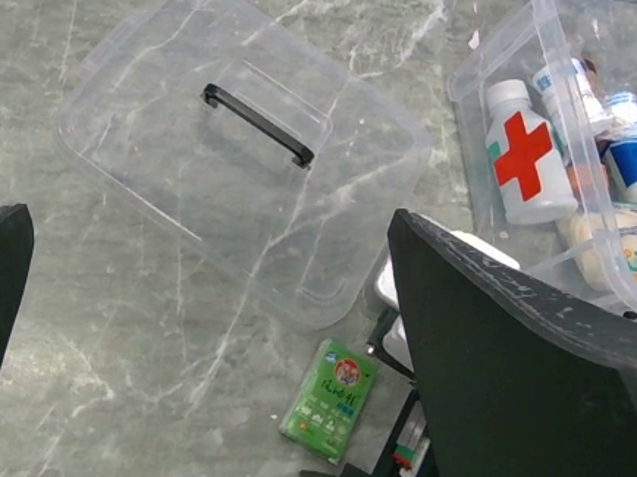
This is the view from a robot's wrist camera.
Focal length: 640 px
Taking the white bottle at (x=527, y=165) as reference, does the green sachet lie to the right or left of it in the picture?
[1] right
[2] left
[2]
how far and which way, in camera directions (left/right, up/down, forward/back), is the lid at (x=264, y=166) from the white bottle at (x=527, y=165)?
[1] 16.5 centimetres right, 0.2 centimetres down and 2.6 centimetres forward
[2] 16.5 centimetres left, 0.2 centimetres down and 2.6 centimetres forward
[2]
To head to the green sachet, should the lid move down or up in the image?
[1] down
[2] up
[1]
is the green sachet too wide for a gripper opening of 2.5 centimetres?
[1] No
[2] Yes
[2]
